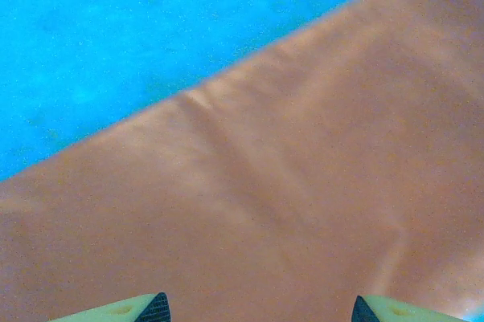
fingertip-to-tan cloth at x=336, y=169 distance (millimetres)	163
